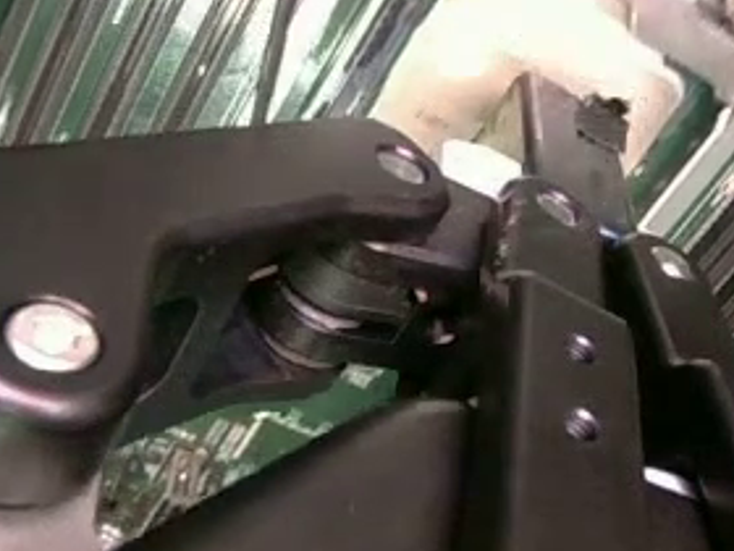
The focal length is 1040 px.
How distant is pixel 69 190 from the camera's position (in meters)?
0.085

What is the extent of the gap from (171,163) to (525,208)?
1.82 inches

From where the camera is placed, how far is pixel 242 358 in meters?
0.109

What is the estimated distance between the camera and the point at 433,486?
0.080m

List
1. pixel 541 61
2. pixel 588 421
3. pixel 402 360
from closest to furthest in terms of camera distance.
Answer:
pixel 588 421, pixel 402 360, pixel 541 61

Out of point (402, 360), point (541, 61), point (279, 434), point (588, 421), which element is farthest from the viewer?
point (279, 434)

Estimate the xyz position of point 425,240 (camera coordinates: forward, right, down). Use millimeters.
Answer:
(115, 7, -4)

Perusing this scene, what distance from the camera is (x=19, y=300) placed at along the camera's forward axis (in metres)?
0.073

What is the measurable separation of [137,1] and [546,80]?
2.55 inches

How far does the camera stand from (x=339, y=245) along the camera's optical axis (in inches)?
4.22

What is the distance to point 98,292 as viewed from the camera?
0.077 m

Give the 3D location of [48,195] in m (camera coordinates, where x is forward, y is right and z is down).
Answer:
(0.083, -0.025, -0.006)

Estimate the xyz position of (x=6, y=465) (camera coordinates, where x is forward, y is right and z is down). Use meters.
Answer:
(0.069, -0.023, 0.012)

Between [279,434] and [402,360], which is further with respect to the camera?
[279,434]

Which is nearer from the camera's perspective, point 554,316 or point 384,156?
point 554,316

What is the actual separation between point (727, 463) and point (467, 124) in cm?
8.8

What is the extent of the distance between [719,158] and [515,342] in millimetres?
98

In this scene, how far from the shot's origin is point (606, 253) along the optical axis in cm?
13.1

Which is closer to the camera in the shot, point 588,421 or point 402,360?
point 588,421

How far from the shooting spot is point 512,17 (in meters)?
0.155

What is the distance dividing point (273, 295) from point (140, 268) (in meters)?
0.030

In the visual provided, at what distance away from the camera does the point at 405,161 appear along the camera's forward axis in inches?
4.63

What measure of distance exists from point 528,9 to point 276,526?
105mm
